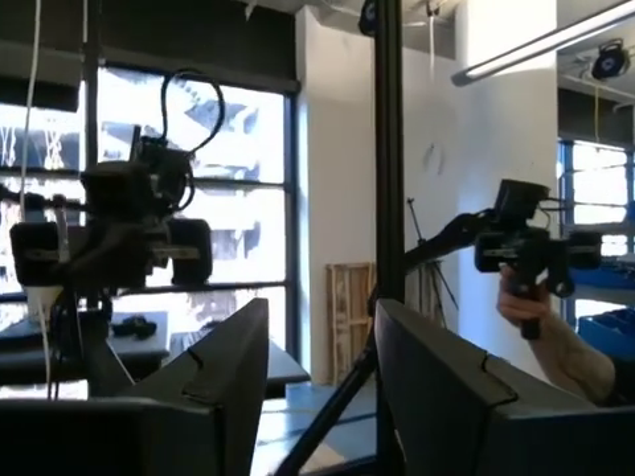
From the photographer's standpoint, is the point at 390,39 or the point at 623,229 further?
the point at 623,229

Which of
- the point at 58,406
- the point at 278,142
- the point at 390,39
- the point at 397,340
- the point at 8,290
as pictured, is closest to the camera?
the point at 58,406

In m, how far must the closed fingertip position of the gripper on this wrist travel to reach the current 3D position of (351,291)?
3.57

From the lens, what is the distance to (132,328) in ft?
3.48

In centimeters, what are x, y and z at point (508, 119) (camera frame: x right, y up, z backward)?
(139.6, 87.1, -326.9)

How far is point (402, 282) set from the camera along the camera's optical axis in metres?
0.67

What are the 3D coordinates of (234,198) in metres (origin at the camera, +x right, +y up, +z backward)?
(-0.692, 0.324, -3.515)

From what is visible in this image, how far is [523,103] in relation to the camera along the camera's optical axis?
323.9 centimetres

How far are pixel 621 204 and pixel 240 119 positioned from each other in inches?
158.82

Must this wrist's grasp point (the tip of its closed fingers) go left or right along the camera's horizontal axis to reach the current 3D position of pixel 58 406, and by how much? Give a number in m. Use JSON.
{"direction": "left", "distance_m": 0.022}

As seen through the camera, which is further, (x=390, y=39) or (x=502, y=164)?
(x=502, y=164)

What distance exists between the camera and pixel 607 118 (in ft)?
16.73

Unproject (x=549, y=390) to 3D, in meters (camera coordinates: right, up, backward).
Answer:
(0.034, -0.023, -0.066)

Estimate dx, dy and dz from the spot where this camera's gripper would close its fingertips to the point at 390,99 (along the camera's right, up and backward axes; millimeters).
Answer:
(109, 230, -552)

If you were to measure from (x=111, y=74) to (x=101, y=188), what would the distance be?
319.8 cm

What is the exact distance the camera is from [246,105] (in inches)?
139.01

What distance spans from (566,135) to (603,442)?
5643 millimetres

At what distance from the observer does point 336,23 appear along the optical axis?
3.57m

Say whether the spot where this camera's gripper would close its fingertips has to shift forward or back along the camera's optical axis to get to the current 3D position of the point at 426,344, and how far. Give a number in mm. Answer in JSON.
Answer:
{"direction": "back", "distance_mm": 30}

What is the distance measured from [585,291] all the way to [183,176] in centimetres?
415.5

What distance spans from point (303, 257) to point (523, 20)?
2454 mm

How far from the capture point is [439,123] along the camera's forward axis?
346.5cm

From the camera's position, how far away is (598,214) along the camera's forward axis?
464.6 centimetres

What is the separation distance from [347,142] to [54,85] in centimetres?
221.2

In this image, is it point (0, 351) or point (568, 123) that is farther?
point (568, 123)

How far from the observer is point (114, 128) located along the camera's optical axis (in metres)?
3.10

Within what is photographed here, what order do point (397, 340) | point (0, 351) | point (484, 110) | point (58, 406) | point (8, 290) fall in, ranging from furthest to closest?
point (484, 110), point (8, 290), point (0, 351), point (397, 340), point (58, 406)
